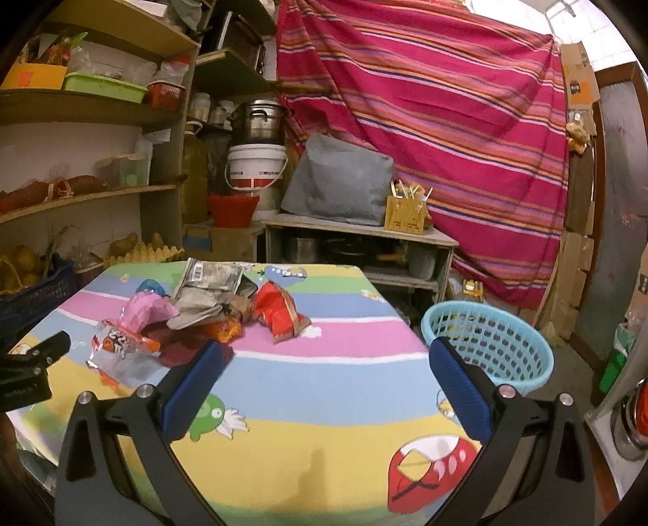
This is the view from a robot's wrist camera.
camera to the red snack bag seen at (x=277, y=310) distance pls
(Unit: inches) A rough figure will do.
14 inches
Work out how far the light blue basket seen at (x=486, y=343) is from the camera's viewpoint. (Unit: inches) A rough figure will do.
17 inches
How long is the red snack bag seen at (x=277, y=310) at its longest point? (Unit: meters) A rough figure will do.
0.09 meters
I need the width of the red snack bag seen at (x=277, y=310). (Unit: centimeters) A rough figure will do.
6 centimeters
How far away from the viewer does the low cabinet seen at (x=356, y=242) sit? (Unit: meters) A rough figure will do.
1.07 meters
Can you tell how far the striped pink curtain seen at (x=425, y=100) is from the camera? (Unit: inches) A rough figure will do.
40 inches
